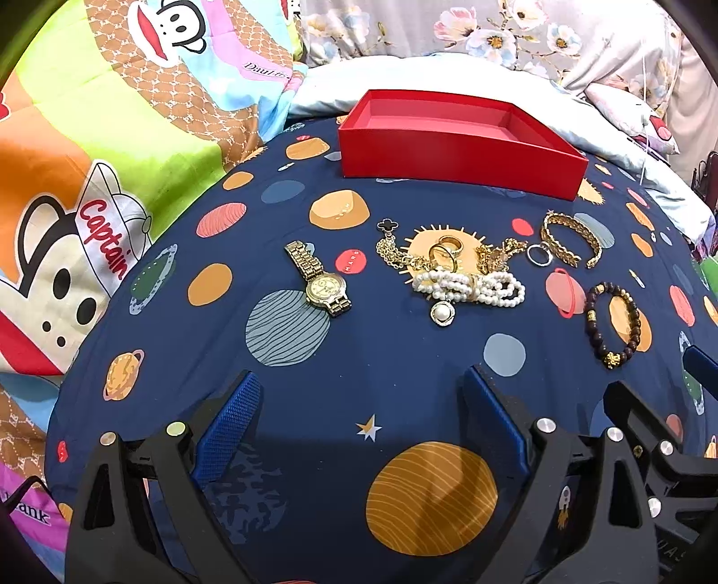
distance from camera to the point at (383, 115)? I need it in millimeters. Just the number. 376
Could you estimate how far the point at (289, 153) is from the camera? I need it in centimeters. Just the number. 30.2
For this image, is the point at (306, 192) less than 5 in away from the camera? No.
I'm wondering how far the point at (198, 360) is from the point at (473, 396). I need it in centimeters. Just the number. 13.8
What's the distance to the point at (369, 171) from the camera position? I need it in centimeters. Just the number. 23.2
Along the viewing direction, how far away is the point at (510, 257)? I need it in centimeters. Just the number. 16.6
